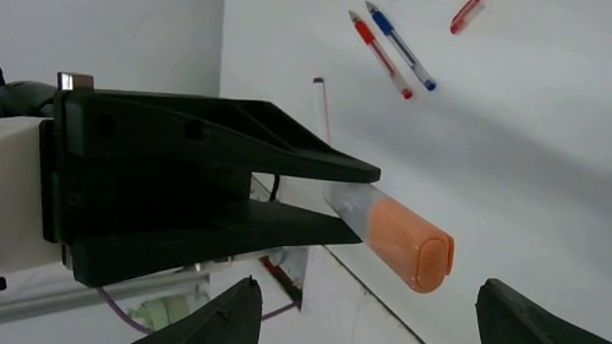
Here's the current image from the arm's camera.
Operator: Between saying the red pen at (474, 6) is on the photo's right and saying it is on the photo's left, which is accurate, the first or the second?
Robot: the first
Operator: Is the list [the blue pen at (382, 21), the red pen at (474, 6)] already sorted by image x from largest to smallest, with x growing rightward?
Robot: no
